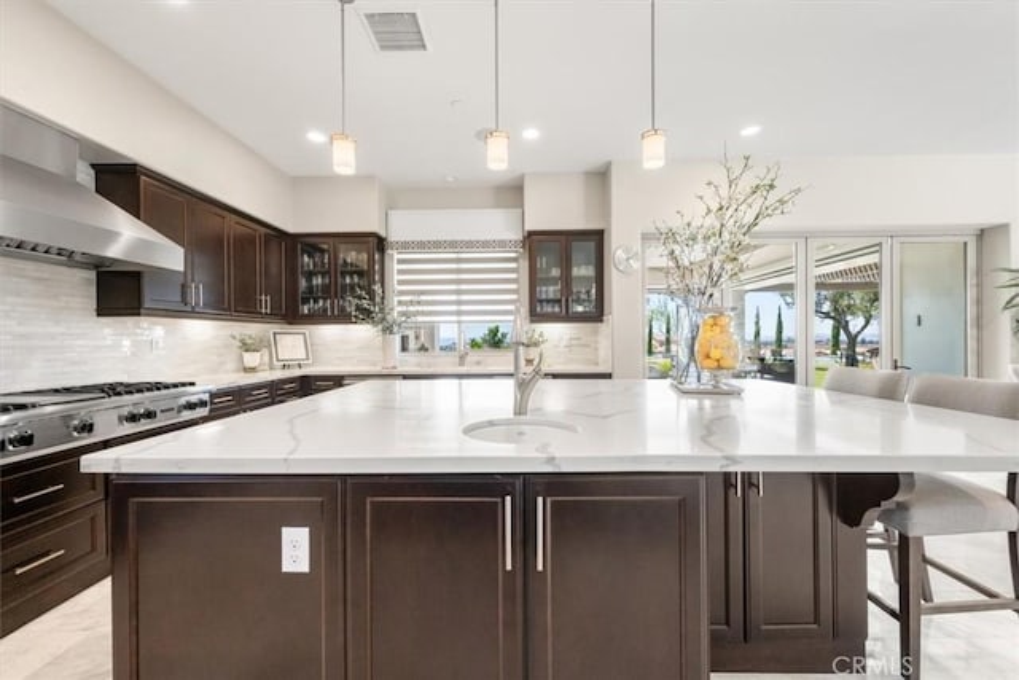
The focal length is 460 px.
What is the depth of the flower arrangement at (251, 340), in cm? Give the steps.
Edge pixels: (233, 340), (267, 340)
Real size ≈ 31.3 cm
Size in the image = 267 - 233 = 34 px
Depth = focal length · real size / size in the image = 460 · 31.3 / 34 = 423.5 cm
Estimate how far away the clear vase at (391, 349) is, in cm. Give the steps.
Edge pixels: (390, 333), (390, 369)
Real size ≈ 40.4 cm
Size in the image = 369 - 333 = 36 px
Depth = focal length · real size / size in the image = 460 · 40.4 / 36 = 516.2 cm
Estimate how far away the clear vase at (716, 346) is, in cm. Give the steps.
Edge pixels: (713, 311), (716, 390)
Real size ≈ 35.5 cm
Size in the image = √((716 - 713)² + (390 - 311)²) = 79 px
Depth = focal length · real size / size in the image = 460 · 35.5 / 79 = 206.7 cm
